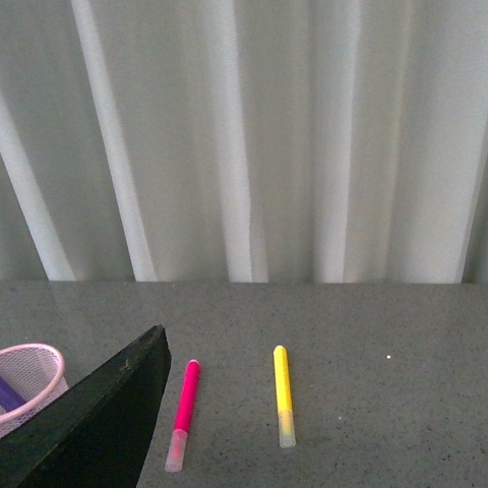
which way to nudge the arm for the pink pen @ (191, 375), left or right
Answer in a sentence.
In this image, the pink pen @ (191, 375) sits on the gripper's left.

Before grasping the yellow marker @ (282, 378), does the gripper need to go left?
Yes.

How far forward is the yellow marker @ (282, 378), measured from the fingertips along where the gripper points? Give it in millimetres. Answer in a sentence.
The fingertips would come level with the yellow marker @ (282, 378) after a forward move of 244 mm.

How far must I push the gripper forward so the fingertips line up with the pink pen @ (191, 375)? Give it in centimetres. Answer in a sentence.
The gripper's remaining advance to be level with the pink pen @ (191, 375) is 24.9 cm.

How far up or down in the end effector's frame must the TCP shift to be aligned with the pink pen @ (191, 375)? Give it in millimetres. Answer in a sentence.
The TCP, moving up or down in the tool frame to center on the pink pen @ (191, 375), needs to go 285 mm down.

